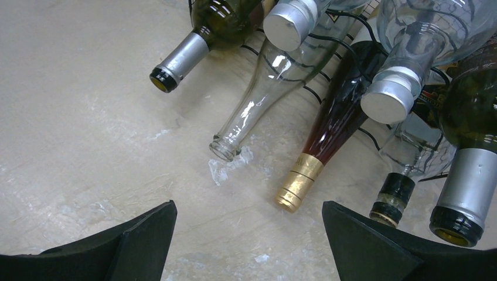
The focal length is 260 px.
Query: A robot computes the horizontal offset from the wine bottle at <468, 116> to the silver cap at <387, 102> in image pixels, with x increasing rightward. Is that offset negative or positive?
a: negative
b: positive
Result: a
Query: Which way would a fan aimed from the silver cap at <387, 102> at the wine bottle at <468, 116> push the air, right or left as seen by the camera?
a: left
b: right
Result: b
